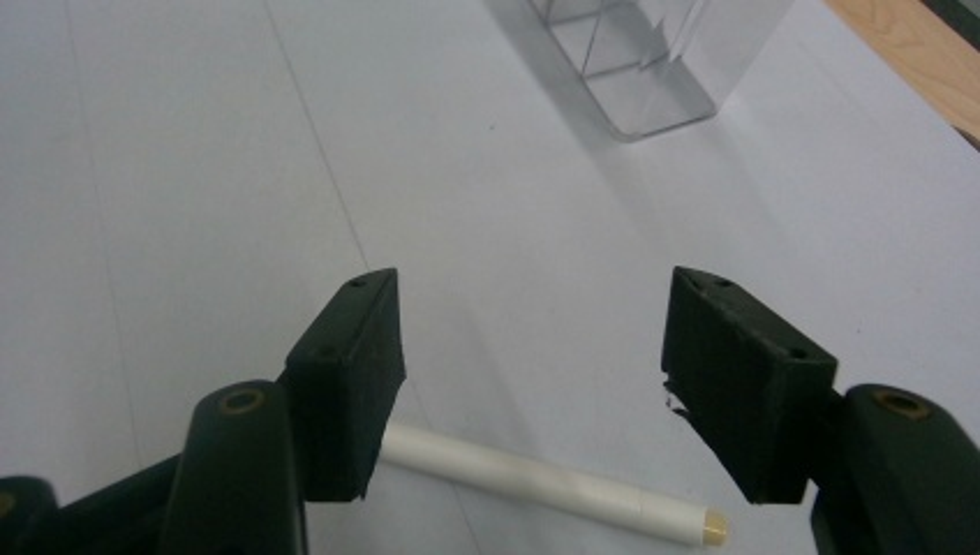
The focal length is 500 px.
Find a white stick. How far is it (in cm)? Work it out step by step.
Pixel: (544, 479)
Endpoints: (550, 504), (560, 469)
Size in the image = sqrt((560 - 550)^2 + (504 - 469)^2) = 36 px
Physical size: about 1.2 cm
Distance = focal length * physical size / size in the image = 500 * 1.2 / 36 = 16.7 cm
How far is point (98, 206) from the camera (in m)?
0.206
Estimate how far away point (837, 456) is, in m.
0.067
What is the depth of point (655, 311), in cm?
20.3
